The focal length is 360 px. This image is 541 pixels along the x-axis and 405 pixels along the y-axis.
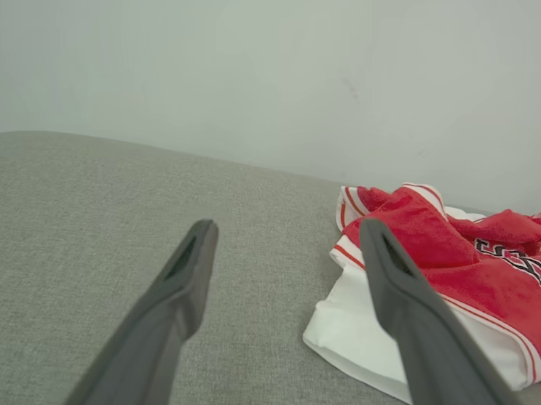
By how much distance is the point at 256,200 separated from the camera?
33.3cm

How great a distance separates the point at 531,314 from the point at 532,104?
504 millimetres

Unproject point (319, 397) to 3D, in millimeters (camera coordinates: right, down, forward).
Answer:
(25, 100, 189)

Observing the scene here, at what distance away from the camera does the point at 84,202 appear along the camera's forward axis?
288mm

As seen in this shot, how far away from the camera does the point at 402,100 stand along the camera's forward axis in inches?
22.73

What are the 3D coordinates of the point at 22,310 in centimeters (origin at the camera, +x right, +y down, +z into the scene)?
(-13.5, 5.8, 19.8)

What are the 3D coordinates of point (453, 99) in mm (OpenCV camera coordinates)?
(304, -172, 578)

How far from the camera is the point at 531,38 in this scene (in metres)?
0.523

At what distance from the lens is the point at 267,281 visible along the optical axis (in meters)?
0.247

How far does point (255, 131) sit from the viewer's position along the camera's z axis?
1.970 feet

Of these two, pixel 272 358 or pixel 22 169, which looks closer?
pixel 272 358

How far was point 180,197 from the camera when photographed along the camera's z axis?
0.314 metres

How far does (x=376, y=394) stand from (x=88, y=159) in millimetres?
316

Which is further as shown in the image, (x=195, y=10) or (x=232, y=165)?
(x=195, y=10)

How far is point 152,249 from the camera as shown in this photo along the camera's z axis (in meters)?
0.252

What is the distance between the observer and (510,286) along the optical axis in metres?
0.245

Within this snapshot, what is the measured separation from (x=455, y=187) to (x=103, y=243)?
25.15 inches

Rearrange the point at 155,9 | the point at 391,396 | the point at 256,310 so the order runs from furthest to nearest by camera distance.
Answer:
the point at 155,9
the point at 256,310
the point at 391,396

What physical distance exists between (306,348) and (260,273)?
0.061 meters

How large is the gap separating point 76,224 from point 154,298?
221 mm

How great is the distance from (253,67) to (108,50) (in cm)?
21.8

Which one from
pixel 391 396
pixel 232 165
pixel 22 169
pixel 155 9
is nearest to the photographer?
pixel 391 396

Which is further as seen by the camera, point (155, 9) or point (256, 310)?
point (155, 9)
